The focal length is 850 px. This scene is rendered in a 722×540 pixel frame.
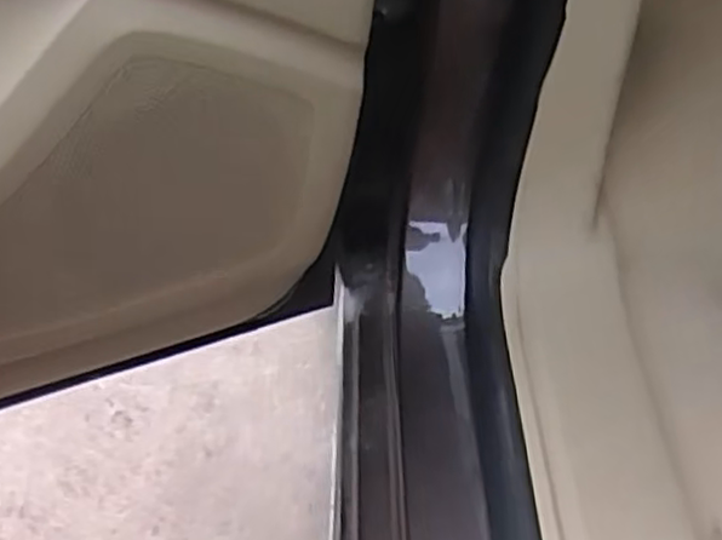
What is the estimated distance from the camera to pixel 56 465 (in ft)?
3.235

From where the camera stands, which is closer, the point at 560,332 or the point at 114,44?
the point at 114,44

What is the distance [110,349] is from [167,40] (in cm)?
21.2

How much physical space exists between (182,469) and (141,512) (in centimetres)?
7.2

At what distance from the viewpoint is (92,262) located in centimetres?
44.0

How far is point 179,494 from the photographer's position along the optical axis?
3.194ft

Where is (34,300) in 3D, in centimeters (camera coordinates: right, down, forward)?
(-17.0, 1.6, 43.5)

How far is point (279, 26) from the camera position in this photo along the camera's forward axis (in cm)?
41.4

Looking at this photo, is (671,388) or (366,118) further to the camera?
(366,118)

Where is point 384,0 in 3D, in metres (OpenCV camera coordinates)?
(0.016, -0.194, 0.630)

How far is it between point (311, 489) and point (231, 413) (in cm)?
15.0

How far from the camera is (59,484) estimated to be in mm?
973

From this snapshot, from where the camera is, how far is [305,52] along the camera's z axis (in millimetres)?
428

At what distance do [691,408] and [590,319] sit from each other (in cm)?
9.4

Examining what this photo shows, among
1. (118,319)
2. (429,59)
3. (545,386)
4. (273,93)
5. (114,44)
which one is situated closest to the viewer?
(114,44)

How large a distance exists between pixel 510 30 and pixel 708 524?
34.6 cm

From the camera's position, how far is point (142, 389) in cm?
107.4

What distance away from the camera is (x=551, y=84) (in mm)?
588

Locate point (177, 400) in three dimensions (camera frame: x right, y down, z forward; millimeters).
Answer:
(-234, 166, 1064)

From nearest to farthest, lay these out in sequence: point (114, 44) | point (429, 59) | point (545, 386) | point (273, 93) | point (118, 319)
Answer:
point (114, 44) < point (273, 93) < point (118, 319) < point (545, 386) < point (429, 59)

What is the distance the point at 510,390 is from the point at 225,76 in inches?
12.28

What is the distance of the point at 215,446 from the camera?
1.019 m

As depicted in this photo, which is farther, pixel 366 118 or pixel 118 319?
pixel 366 118
